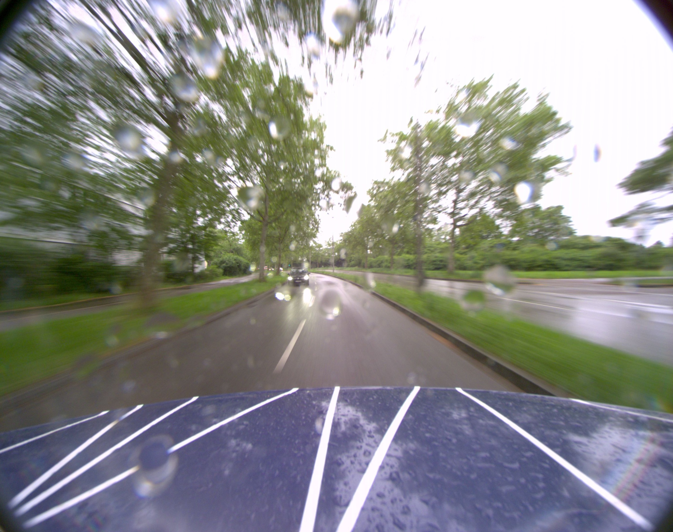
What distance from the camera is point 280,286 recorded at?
65.8 ft

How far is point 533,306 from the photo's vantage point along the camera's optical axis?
8.46 meters

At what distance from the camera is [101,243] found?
1458 centimetres

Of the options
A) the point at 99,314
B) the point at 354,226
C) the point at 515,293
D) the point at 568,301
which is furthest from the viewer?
the point at 354,226

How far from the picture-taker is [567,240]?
3657 centimetres

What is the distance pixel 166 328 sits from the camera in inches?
239

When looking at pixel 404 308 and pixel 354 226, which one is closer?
pixel 404 308

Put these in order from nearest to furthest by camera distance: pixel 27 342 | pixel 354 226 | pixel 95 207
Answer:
pixel 27 342, pixel 95 207, pixel 354 226

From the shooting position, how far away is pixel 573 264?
2772 centimetres

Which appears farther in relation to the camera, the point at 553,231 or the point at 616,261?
the point at 553,231

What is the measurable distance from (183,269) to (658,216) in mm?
35980

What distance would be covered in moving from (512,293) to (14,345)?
54.7ft

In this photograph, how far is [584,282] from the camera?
17.0 m

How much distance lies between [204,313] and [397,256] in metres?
57.2

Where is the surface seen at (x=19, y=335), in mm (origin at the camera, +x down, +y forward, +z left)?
(1525, 5421, 7313)

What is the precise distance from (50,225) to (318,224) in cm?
2666

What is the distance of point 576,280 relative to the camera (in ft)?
59.1

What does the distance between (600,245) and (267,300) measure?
45.5 m

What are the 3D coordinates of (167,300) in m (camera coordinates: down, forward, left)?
(1.07, 7.85, 5.65)

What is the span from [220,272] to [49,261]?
2034cm

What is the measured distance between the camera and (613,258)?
87.6 feet

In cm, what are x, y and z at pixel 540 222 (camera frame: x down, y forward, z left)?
(-785, 4057, -3485)

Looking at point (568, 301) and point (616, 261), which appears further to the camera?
point (616, 261)
